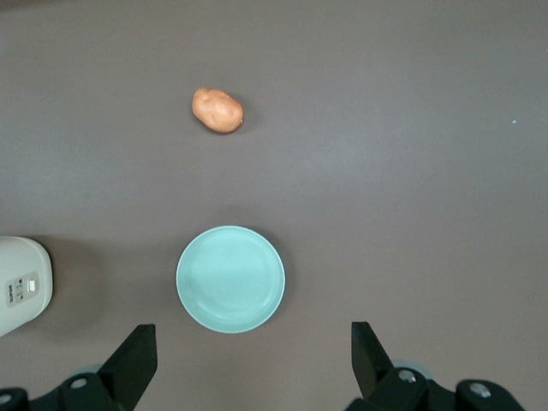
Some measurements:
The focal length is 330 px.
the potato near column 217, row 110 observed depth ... 55.9 cm
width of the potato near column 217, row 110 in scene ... 9.4 cm
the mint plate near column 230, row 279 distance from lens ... 62.1 cm
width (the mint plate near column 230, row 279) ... 20.1 cm
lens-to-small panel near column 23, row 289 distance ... 53.9 cm
